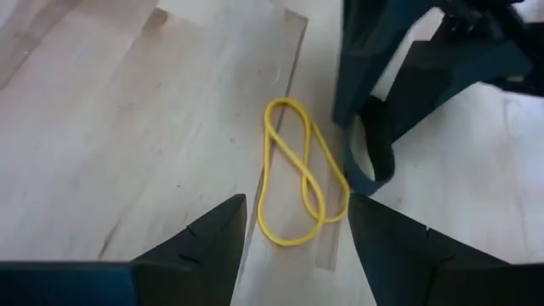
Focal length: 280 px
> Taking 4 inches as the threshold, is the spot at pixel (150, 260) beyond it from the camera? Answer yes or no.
no
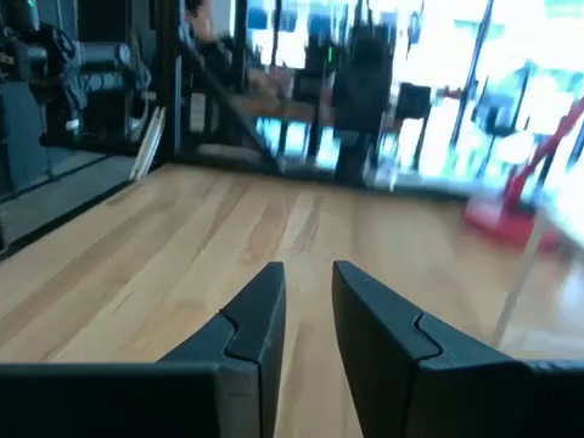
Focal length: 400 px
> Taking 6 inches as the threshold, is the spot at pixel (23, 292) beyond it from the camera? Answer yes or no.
yes
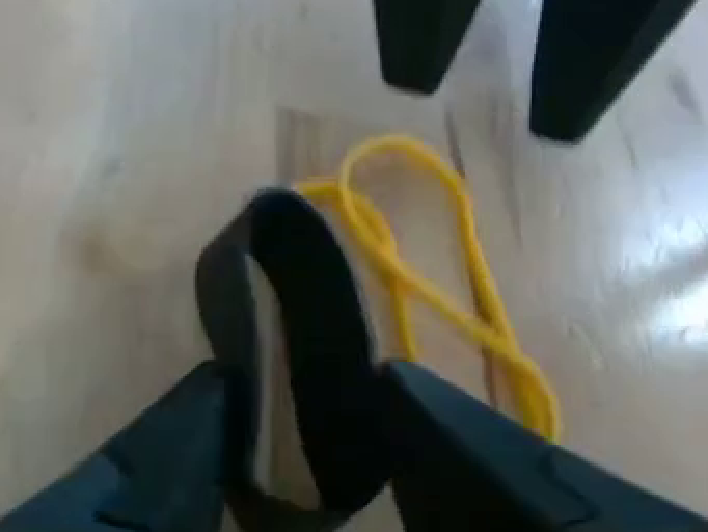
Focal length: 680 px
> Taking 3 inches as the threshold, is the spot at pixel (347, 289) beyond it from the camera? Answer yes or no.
yes
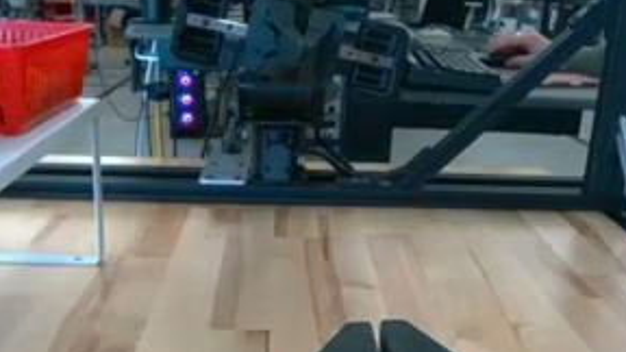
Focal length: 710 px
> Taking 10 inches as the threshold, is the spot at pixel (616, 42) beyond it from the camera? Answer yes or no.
yes
